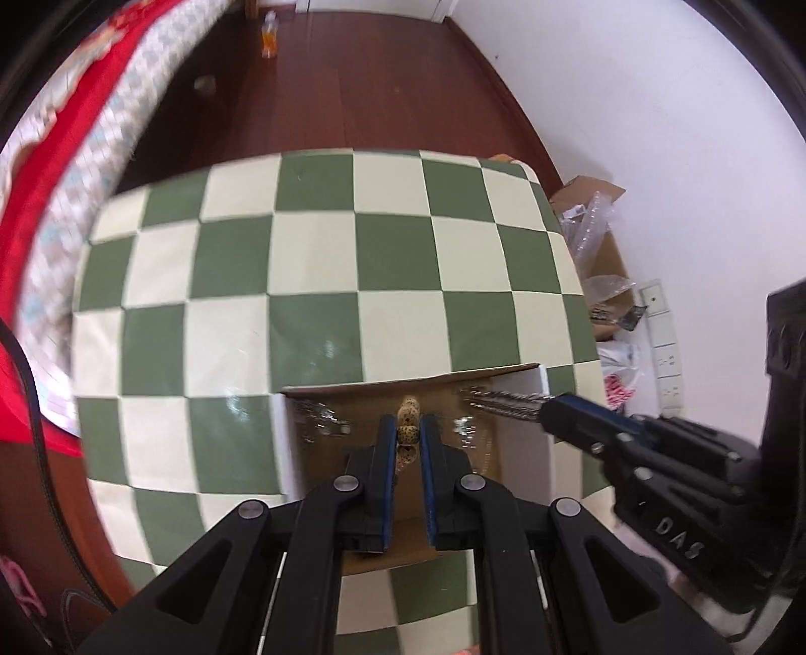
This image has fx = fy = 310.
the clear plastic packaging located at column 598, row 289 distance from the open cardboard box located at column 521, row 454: 0.721 meters
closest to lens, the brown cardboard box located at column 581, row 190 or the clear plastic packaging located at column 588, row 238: the brown cardboard box
